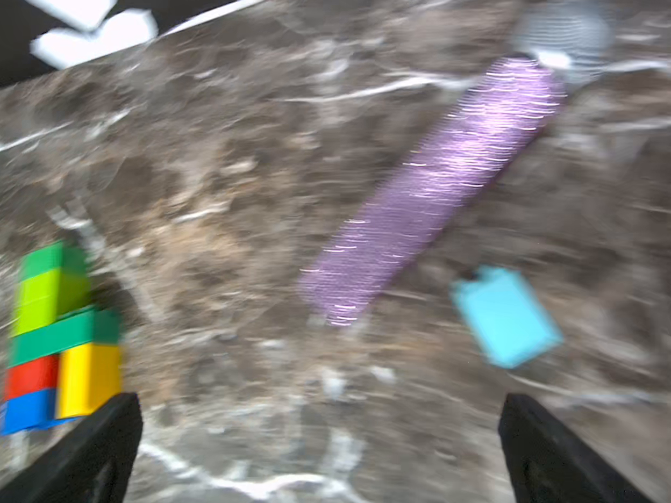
Query: After going 30 cm forward, am I still short of the glittery purple microphone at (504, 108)?
Result: No.
Query: how far ahead along the gripper direction is the green brick at (88, 325)
In cm, please.
Result: 11.8 cm.
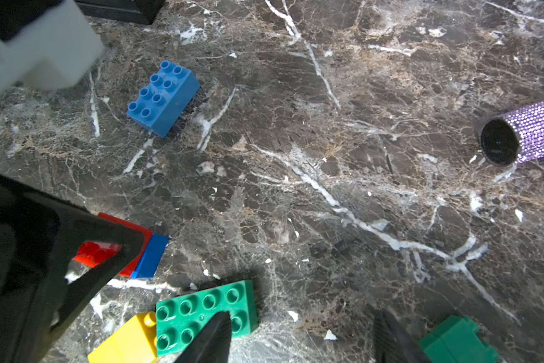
Query: After going 30 cm forward, am I still short of the small blue brick at (173, 86)?
Result: No.
Query: how far ahead along the gripper direction is the dark blue lego brick at (145, 270)
In cm, please.
Result: 6.7 cm.
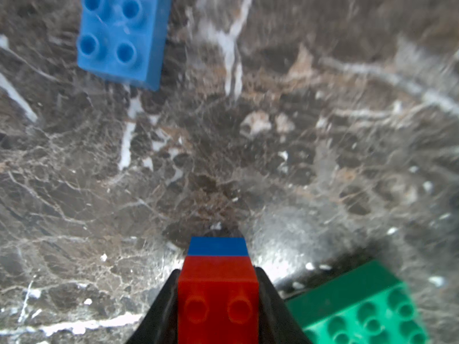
Query: After going 7.8 cm forward, am I still short of the blue brick at (124, 26)?
Result: No.
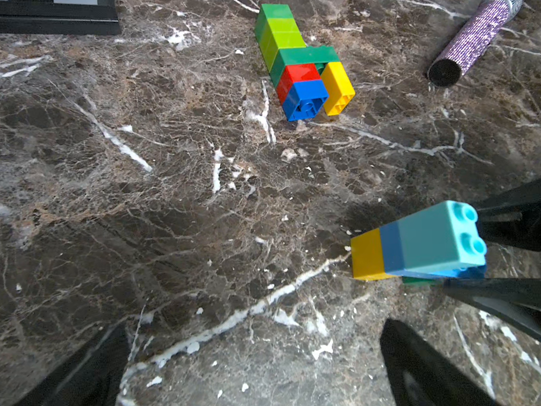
Query: After going 7 cm forward, am I still short of the yellow brick at (367, 262)?
Result: Yes.
